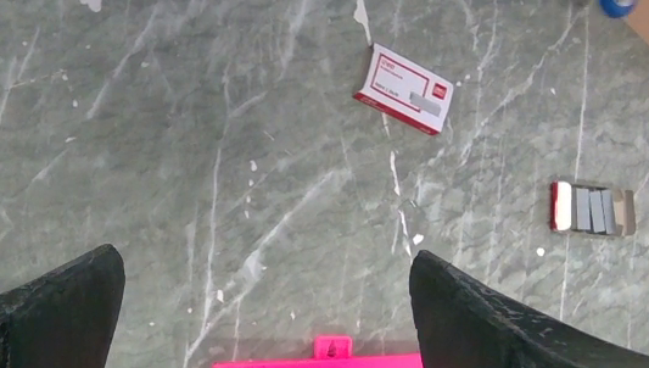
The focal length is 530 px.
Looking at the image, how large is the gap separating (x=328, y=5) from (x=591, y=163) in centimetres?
25.8

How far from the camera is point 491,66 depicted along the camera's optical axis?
0.417 m

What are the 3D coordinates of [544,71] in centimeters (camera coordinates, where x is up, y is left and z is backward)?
(9.1, -17.7, -44.0)

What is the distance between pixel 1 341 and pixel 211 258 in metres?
0.234

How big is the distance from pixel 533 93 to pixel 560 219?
10.2cm

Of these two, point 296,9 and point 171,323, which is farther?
point 296,9

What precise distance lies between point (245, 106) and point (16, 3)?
0.466 ft

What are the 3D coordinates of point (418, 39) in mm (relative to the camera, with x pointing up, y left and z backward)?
(105, -68, -391)

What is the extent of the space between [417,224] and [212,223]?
0.146 meters

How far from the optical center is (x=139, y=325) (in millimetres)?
294

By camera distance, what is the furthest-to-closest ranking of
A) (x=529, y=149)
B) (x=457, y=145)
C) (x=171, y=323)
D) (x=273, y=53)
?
(x=529, y=149) → (x=457, y=145) → (x=273, y=53) → (x=171, y=323)

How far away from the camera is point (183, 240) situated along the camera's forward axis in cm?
30.9

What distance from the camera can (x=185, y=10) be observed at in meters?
0.322

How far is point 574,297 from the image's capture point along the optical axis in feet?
1.411

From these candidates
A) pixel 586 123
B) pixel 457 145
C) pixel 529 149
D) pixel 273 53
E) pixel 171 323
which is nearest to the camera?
pixel 171 323

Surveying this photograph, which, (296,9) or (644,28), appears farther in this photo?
(644,28)

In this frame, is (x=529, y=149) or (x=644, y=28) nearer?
(x=529, y=149)

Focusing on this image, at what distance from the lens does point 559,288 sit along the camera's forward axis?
425 millimetres

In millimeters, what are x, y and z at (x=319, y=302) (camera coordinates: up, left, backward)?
(-77, 4, -340)

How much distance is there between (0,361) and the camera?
0.081 meters

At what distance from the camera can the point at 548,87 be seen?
44.0cm

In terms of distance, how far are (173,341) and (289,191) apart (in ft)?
0.379

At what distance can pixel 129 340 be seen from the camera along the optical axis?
0.955 feet
